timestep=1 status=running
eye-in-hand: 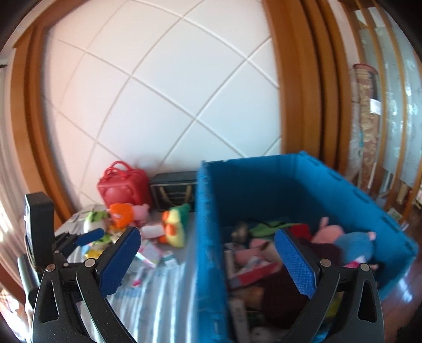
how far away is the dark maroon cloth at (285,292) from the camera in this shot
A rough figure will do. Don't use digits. Nine inches.
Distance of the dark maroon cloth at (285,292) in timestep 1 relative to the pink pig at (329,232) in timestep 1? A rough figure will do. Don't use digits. Eight inches.
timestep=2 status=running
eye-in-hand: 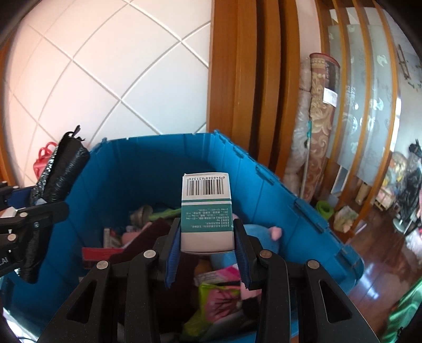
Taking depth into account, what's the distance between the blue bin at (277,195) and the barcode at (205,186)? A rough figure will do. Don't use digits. Seven inches.
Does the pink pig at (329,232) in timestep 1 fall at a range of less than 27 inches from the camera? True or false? True.
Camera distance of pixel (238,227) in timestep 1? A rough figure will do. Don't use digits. Twenty-three inches.
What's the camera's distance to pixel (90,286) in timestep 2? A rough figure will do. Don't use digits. Two inches.
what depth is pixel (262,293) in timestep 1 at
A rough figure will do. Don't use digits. Ten inches.
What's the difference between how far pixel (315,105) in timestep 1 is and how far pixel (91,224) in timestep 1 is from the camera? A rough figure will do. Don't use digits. Four inches.
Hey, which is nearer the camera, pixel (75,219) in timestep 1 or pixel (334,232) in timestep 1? Pixel (334,232) in timestep 1.
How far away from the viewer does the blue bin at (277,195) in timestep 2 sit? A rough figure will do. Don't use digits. Nine inches.
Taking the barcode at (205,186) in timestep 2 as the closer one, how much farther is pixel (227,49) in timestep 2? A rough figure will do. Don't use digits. Seventeen inches.
